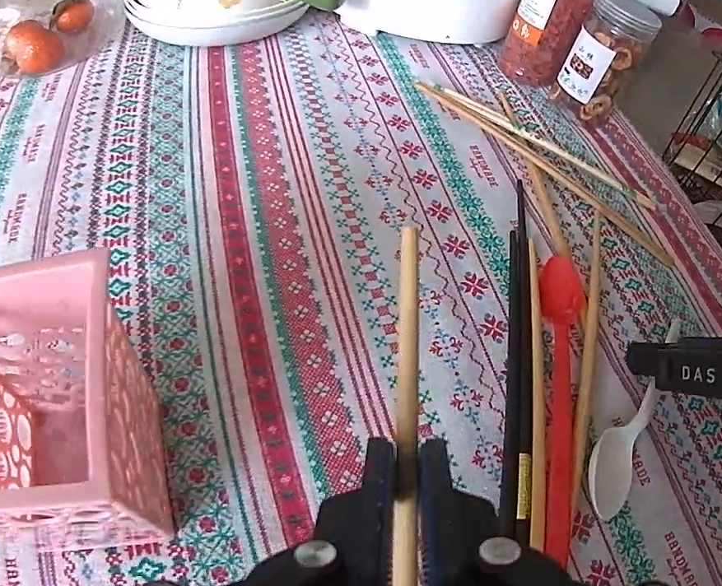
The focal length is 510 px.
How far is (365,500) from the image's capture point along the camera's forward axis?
91 mm

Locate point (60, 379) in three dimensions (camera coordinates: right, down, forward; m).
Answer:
(-0.124, 0.033, 0.179)

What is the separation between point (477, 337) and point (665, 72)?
1711 millimetres

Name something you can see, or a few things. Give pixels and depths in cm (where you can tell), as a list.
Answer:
- red spoon (561, 369): 24.7 cm
- pink perforated basket (16, 402): 18.1 cm
- wooden chopstick (405, 337)
- white spoon (617, 452): 22.9 cm

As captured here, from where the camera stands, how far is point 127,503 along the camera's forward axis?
0.127m

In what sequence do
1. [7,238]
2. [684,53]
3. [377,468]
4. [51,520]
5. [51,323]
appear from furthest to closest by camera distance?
[684,53] → [7,238] → [51,323] → [51,520] → [377,468]

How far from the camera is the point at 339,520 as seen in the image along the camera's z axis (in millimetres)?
87

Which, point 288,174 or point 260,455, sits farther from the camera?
point 288,174

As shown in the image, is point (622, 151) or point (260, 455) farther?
point (622, 151)

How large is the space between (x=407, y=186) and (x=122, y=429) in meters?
0.233

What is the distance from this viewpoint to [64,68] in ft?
1.123

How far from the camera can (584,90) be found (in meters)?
0.375

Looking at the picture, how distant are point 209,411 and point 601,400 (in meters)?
0.202

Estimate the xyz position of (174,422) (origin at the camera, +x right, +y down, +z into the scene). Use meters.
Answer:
(-0.085, 0.057, 0.213)

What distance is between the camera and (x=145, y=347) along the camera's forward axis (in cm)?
23.0

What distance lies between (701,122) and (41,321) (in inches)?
26.59

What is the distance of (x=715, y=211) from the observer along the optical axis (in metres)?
0.480

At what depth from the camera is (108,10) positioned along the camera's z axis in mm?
380
